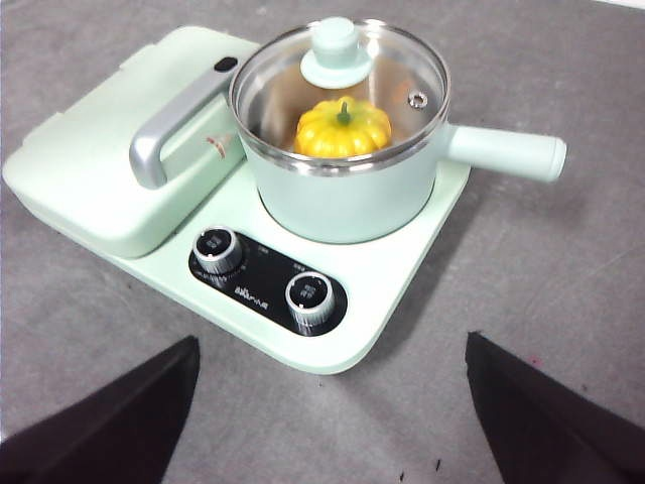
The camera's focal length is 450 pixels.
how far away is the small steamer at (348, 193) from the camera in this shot Maybe 0.305 metres.
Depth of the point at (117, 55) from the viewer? 0.631 metres or so.
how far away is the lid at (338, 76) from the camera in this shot Roughly 0.302 metres.
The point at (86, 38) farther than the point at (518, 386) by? That's about 0.572 metres.
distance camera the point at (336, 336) 0.312 metres, roughly.
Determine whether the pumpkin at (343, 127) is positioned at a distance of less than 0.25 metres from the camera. no
